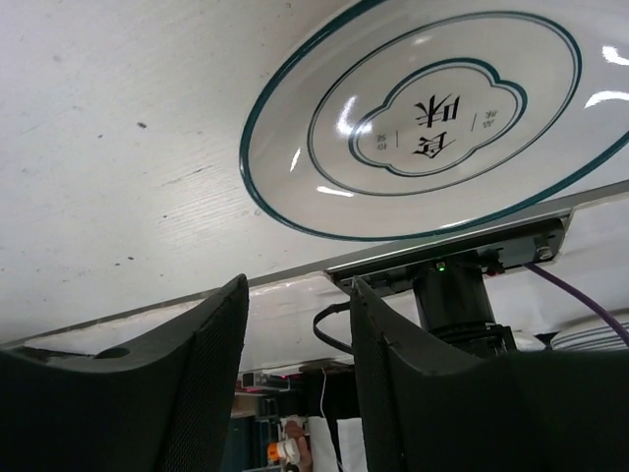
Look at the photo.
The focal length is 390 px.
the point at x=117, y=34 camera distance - 5.4 inches.
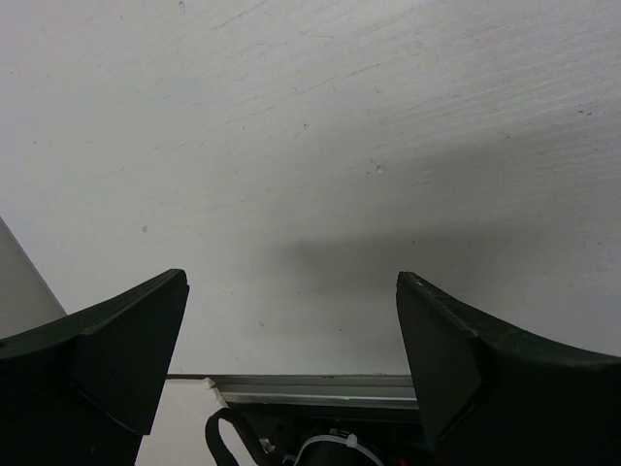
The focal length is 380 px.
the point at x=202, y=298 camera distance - 10.9 inches.
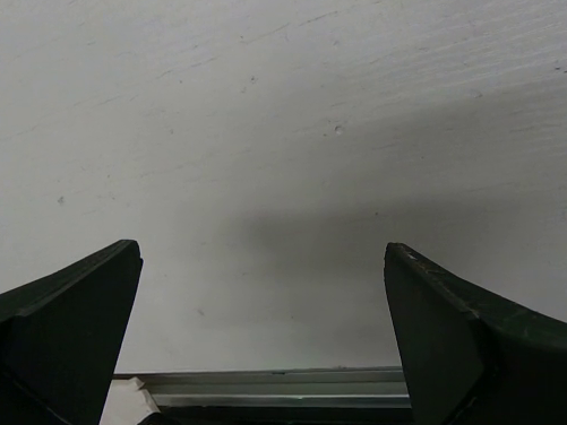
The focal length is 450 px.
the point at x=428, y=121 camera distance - 7.0 inches.
